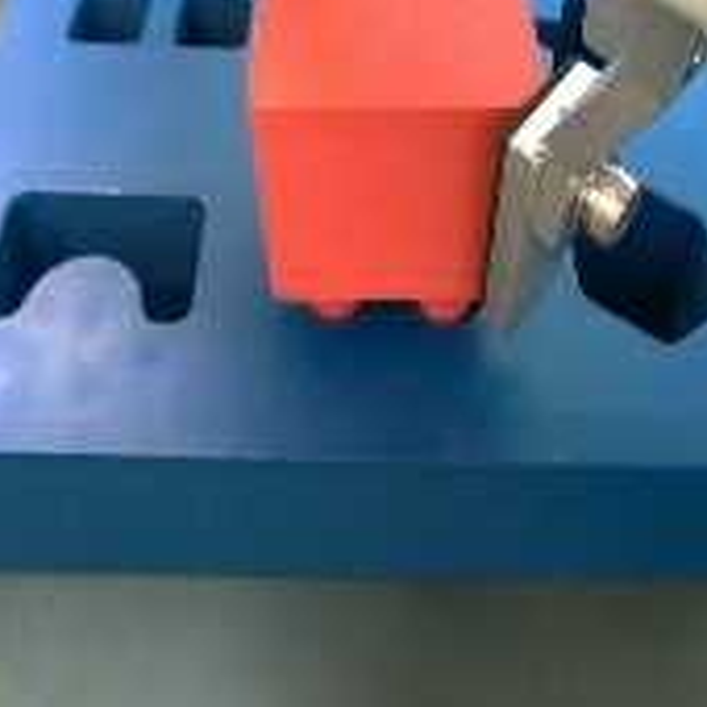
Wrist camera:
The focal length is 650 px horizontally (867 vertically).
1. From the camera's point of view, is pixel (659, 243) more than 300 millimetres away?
no
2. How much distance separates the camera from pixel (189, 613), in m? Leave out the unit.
0.171
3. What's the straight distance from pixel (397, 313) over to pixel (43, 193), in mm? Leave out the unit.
94
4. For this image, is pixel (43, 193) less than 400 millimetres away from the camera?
yes
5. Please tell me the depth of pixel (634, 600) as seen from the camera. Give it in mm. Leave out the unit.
175
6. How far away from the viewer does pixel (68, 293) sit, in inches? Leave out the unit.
6.0
